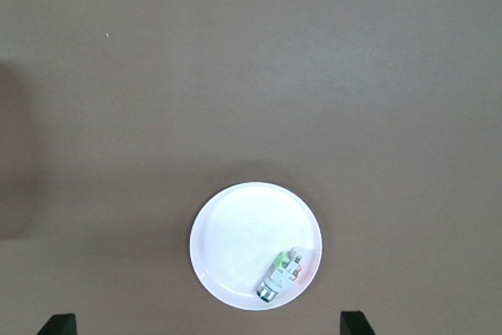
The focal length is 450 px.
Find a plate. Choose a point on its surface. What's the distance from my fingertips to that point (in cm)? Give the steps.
Where the fingertips would meet: at (209, 320), depth ≈ 16.4 cm
Plate: at (255, 220), depth ≈ 62.3 cm
Forward = object depth - fingertip depth = 62.3 - 16.4 = 45.9 cm
Right of the fingertips ≈ 3.3 cm
Down from the fingertips ≈ 2.7 cm
Distance = sqrt(forward^2 + right^2 + down^2) = sqrt(45.9^2 + 3.3^2 + 2.7^2) = 46.1 cm
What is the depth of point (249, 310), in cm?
64.5
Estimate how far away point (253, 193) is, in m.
0.616
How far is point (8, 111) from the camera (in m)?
0.621
